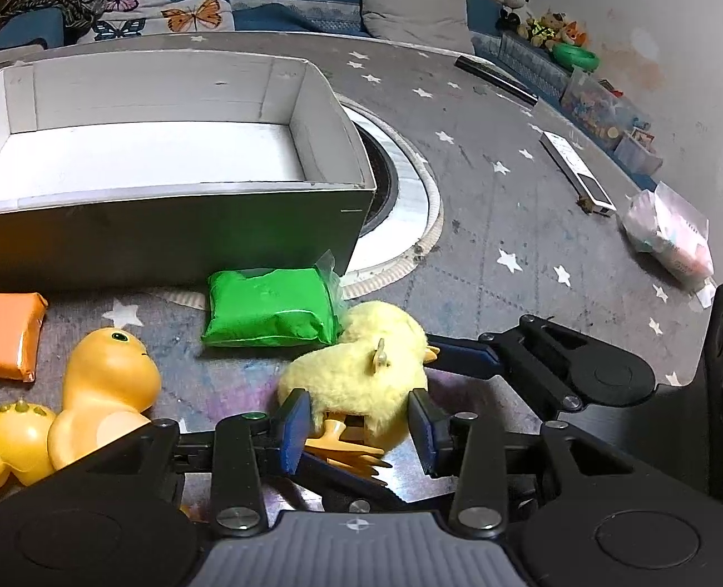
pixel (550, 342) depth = 0.184m
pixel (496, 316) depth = 0.275m
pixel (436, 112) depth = 0.469m
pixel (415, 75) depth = 0.544m
